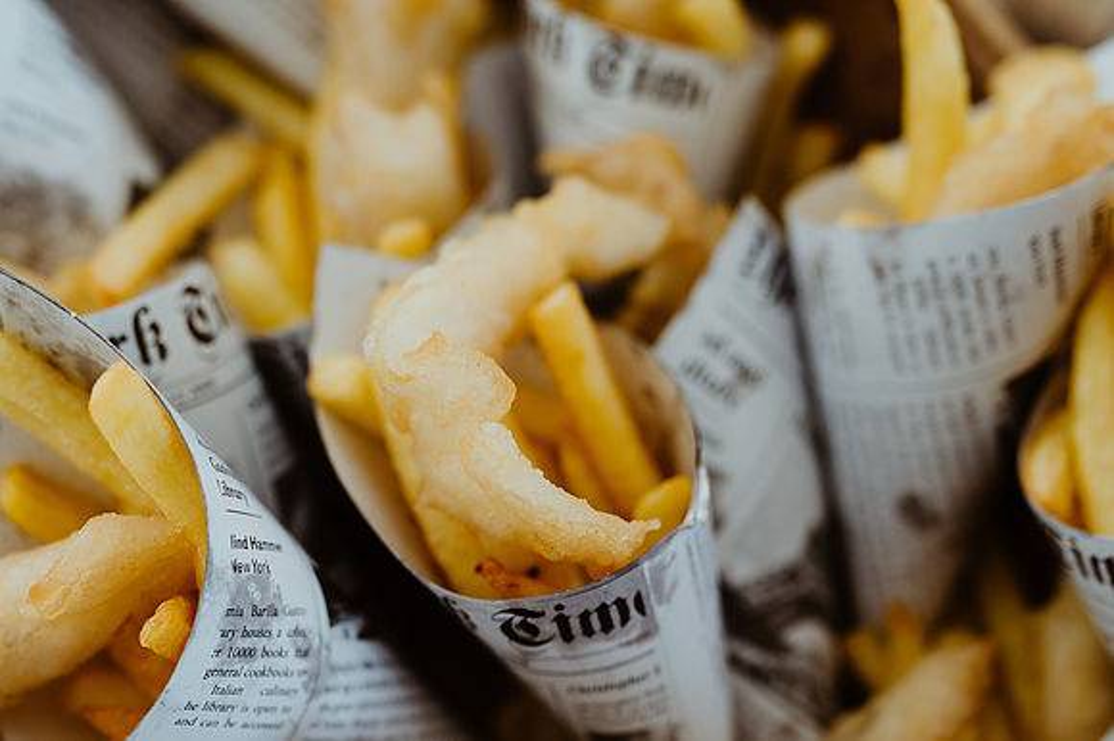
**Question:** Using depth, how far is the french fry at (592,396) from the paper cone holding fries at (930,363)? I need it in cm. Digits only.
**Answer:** 9.9

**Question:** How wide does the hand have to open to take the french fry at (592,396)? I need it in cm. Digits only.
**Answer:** 1.1

